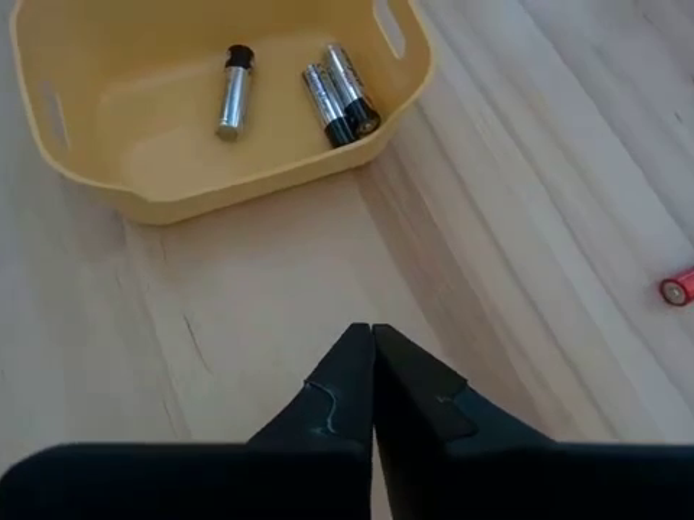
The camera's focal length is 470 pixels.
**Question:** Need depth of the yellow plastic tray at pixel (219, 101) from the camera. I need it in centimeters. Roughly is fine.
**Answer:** Around 24 cm.

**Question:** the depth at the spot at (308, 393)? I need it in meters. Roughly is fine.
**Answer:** The depth is 0.07 m.

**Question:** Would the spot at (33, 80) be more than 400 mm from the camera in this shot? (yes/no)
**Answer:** No

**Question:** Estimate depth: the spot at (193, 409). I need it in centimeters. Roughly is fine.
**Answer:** Its depth is about 19 cm.

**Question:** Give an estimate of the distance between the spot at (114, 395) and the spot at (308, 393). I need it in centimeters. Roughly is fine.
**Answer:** 15 cm

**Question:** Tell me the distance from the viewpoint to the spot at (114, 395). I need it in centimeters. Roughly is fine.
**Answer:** Roughly 19 cm.

